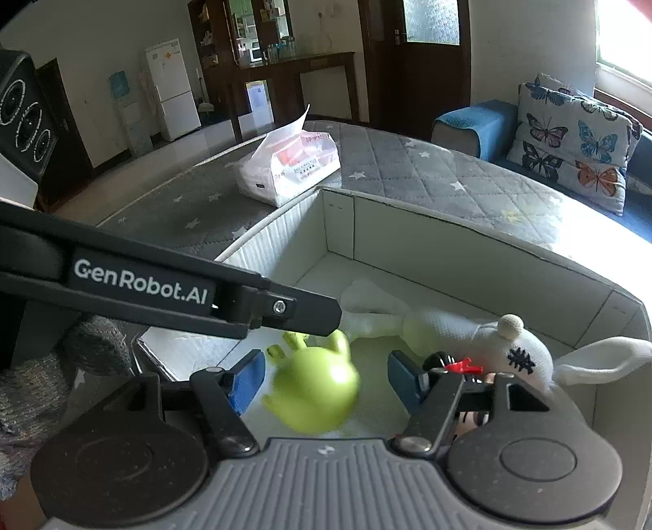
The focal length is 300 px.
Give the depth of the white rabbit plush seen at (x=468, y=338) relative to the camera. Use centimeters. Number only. 16
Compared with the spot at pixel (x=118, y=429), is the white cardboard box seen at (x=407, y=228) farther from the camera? Yes.
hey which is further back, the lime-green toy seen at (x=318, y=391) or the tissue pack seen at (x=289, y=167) tissue pack
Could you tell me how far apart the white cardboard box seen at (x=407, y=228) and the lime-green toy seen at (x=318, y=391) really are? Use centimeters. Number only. 14
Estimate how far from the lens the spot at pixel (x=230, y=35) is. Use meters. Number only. 2.90
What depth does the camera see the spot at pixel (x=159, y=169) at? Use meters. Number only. 2.92
